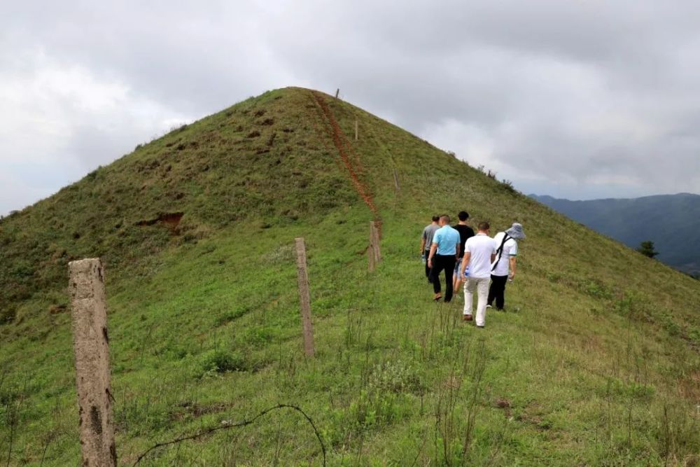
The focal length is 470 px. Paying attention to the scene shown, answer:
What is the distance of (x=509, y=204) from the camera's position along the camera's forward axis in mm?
33906

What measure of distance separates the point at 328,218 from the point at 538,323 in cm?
1742

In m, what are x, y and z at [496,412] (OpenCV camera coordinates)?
(1.80, 2.20, 5.82)

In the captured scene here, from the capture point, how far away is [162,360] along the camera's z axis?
40.5ft

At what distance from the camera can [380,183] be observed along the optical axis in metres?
32.2

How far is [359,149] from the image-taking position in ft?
125

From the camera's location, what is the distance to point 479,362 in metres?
7.66

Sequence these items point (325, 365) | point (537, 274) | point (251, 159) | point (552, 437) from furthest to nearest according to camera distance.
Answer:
point (251, 159)
point (537, 274)
point (325, 365)
point (552, 437)

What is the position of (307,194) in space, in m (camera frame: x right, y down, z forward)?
(-2.73, -2.48, 30.53)

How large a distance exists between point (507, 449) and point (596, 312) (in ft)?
37.8

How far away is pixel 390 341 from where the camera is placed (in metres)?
9.09

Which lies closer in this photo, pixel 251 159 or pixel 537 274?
pixel 537 274

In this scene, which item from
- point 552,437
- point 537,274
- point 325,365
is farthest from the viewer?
point 537,274

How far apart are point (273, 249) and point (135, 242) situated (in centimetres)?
1061

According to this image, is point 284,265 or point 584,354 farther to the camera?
point 284,265

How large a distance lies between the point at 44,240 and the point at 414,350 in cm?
3143

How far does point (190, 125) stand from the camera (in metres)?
46.0

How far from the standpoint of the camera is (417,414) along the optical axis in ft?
18.7

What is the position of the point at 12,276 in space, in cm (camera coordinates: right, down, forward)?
(-1964, 253, 2756)

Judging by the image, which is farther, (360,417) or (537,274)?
(537,274)

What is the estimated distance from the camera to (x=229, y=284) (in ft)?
66.6

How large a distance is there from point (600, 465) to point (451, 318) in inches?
236

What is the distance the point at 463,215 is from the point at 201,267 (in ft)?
52.2
